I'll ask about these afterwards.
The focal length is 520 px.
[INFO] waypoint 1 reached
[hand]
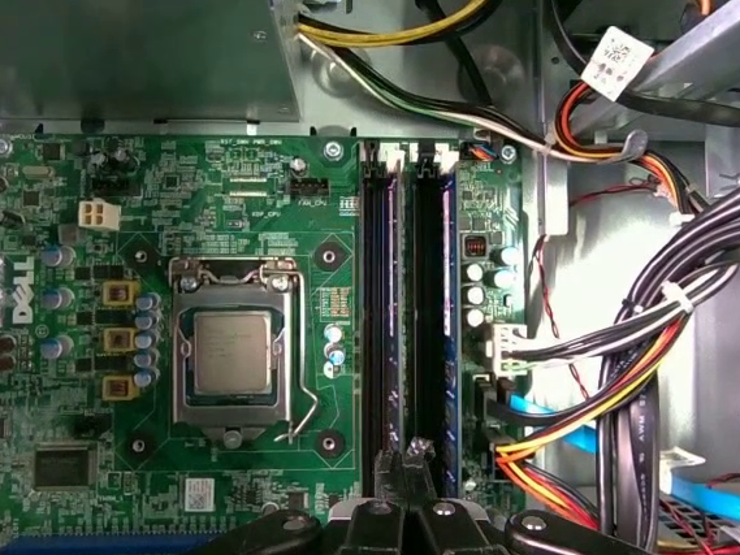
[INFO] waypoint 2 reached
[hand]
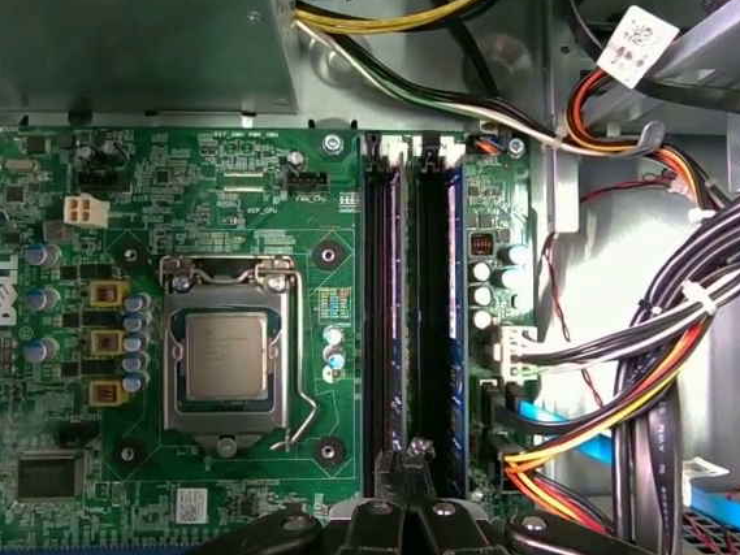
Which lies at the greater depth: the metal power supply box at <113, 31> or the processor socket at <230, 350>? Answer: processor socket
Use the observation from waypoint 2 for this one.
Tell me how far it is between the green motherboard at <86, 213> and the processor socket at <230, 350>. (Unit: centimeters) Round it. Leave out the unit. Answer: 7
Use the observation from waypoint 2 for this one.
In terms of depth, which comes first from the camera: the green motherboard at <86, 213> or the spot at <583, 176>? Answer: green motherboard at <86, 213>
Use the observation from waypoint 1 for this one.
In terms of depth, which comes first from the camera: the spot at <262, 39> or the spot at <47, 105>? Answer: spot at <262, 39>
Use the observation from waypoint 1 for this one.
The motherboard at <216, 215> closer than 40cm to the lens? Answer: Yes.
